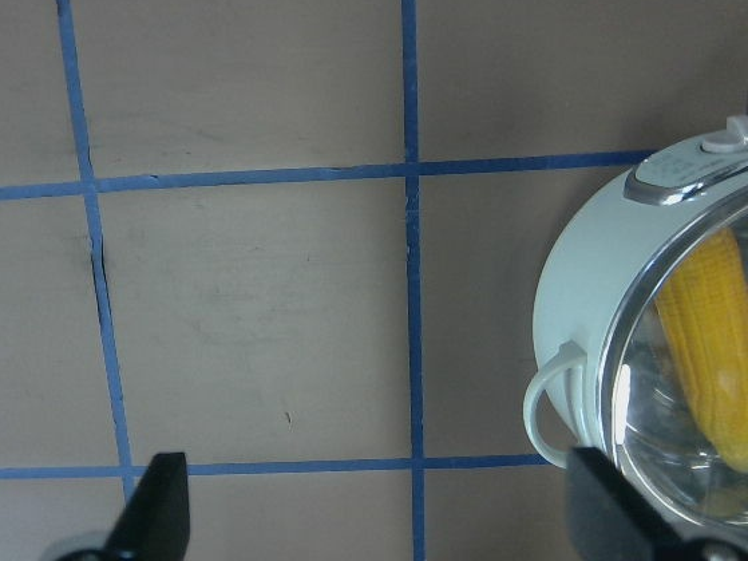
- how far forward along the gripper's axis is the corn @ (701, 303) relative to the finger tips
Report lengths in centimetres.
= 21.1
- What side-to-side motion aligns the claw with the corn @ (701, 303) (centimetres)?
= right by 21.5
